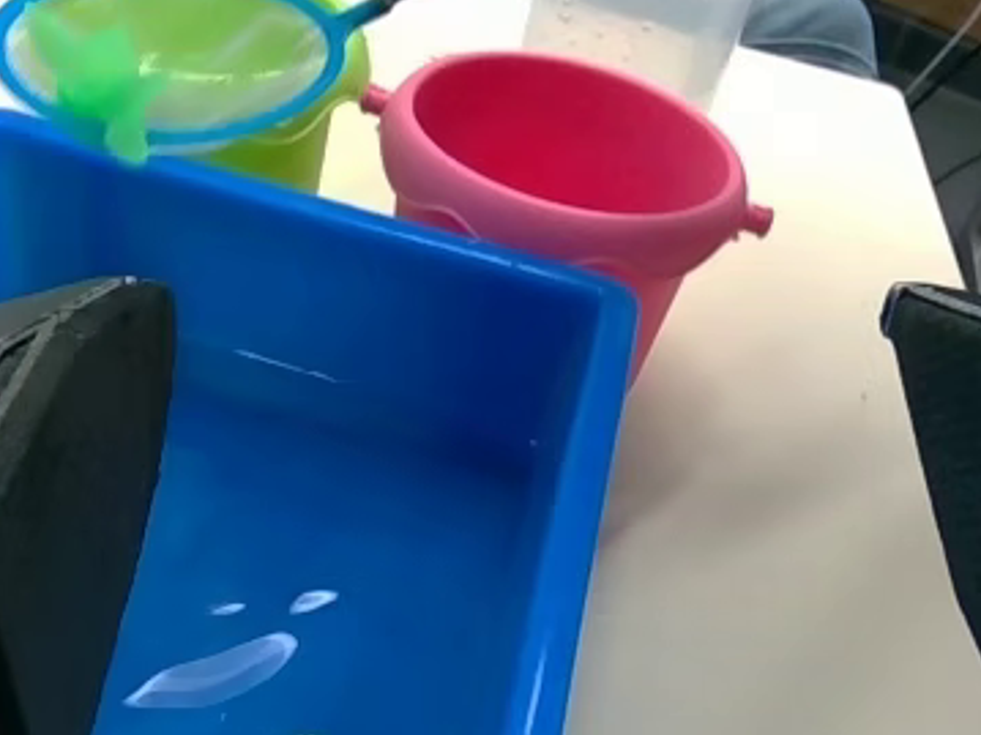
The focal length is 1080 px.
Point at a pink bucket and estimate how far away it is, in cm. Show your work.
Location: (556, 157)
Edge pixels: (419, 74), (696, 265)
Span in the image = sqrt((696 - 419)**2 + (265 - 74)**2) = 336 px
Physical span ~ 9.5 cm
Depth = focal length * physical span / span in the image = 1080 * 9.5 / 336 = 30.5 cm
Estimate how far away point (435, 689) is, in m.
0.226
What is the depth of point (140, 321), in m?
0.085
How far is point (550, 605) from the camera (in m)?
0.162
